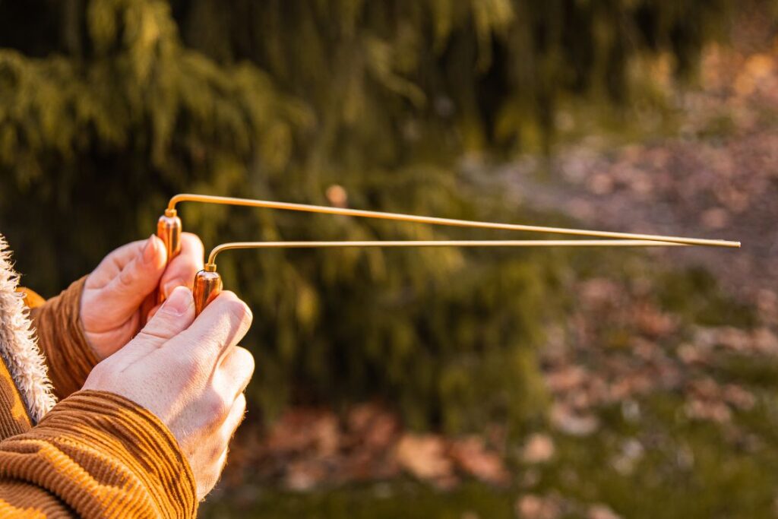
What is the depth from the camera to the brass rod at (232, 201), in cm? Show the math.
Edges: (166, 208), (728, 240)
Actual size parallel to the image plane: about 35.6 cm
Apparent size = sqrt((728 - 166)^2 + (240 - 208)^2) = 563 px
Focal length: about 2010 px
Distance from the camera = focal length * actual size / apparent size = 2010 * 35.6 / 563 = 127.1 cm
